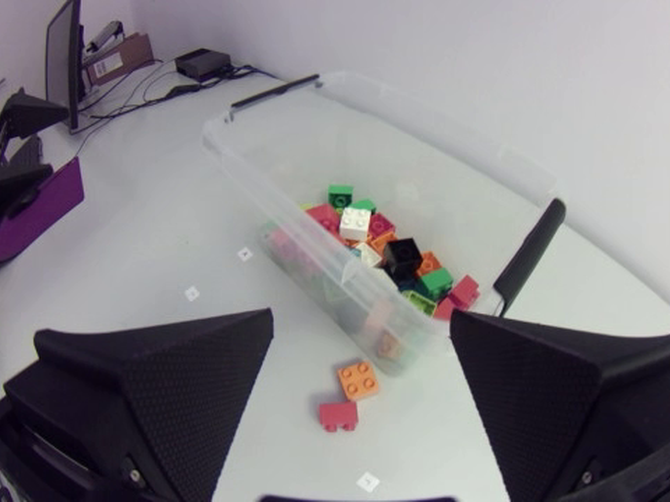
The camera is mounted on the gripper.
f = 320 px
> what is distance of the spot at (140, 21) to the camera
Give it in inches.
The spot at (140, 21) appears at a camera distance of 57.2 inches.
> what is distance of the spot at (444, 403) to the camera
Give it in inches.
The spot at (444, 403) appears at a camera distance of 10.6 inches.
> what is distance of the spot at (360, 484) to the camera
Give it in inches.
The spot at (360, 484) appears at a camera distance of 8.9 inches.
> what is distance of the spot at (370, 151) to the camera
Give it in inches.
The spot at (370, 151) appears at a camera distance of 14.0 inches.
